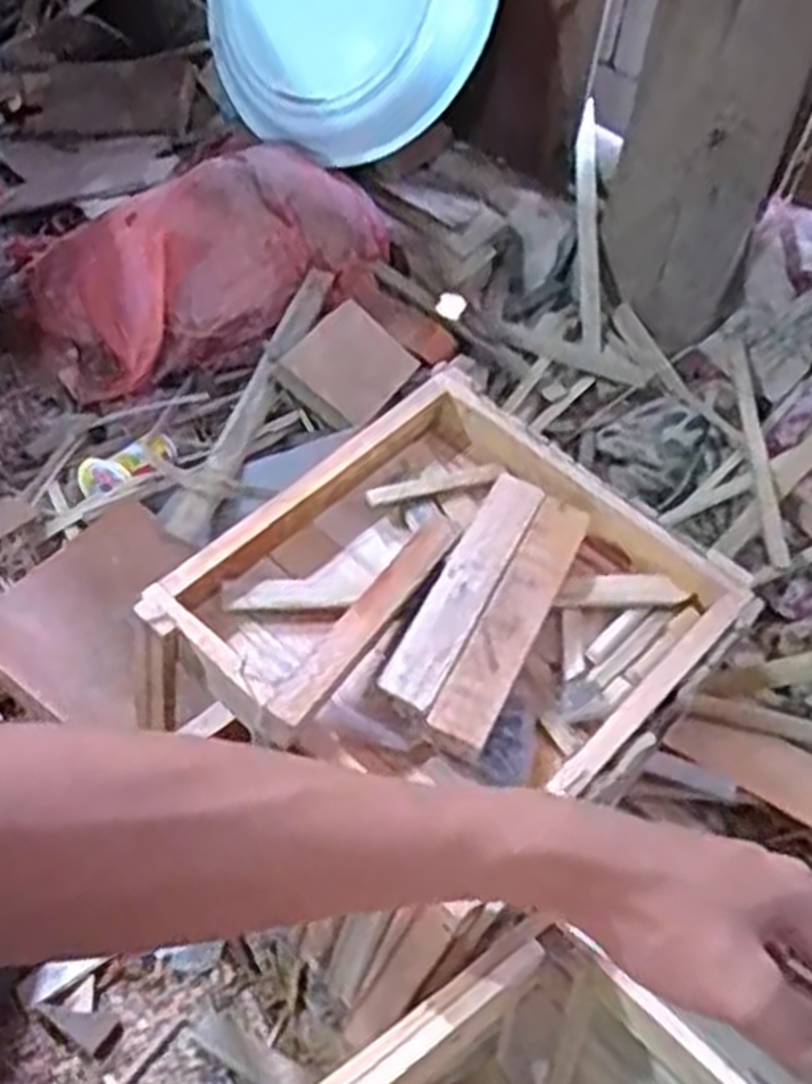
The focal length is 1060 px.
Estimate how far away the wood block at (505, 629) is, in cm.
57.7
